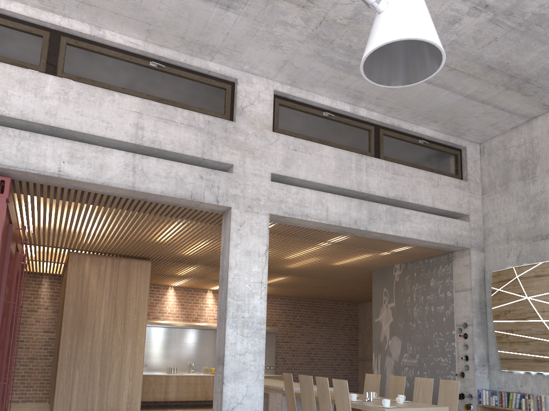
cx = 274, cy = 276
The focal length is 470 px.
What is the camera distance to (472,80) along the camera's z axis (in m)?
6.22

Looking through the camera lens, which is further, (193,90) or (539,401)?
(539,401)

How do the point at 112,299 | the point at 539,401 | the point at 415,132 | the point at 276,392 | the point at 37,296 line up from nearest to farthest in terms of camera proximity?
the point at 539,401, the point at 415,132, the point at 276,392, the point at 112,299, the point at 37,296

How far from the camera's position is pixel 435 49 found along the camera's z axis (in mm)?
2413

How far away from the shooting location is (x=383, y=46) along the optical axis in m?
2.40

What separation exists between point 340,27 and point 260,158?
177 centimetres

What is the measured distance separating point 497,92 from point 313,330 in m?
9.90

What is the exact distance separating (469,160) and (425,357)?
135 inches

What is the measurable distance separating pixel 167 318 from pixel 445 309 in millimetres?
7932

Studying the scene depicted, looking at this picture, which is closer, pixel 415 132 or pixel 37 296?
pixel 415 132

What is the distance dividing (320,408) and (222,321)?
5.99 feet

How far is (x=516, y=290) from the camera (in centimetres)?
680

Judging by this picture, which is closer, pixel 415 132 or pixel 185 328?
pixel 415 132

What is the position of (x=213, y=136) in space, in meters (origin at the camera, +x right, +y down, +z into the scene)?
(-0.77, -1.75, 5.86)

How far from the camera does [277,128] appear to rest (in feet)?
20.9

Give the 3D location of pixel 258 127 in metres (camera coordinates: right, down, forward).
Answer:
(-0.21, -1.95, 6.17)

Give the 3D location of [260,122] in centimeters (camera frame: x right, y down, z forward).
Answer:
(-18, -203, 620)

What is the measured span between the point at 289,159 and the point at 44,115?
9.71ft

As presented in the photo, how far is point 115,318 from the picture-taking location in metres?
8.79

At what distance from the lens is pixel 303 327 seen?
15078 mm

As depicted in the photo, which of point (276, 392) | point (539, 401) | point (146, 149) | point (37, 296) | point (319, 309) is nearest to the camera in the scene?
point (146, 149)

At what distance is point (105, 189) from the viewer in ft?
17.5

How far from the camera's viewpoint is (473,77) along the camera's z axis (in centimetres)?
616
